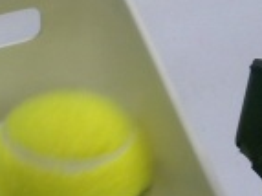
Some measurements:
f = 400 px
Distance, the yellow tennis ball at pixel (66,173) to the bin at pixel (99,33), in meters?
Roughly 0.063 meters
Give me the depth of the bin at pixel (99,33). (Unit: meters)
Roughly 0.174 meters
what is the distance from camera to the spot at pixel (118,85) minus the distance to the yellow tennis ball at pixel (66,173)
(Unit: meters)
Roughly 0.025 meters
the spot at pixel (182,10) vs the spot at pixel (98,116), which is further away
The spot at pixel (182,10)
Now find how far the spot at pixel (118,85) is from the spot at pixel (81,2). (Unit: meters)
Roughly 0.038 meters
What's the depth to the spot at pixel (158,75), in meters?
Roughly 0.140 meters
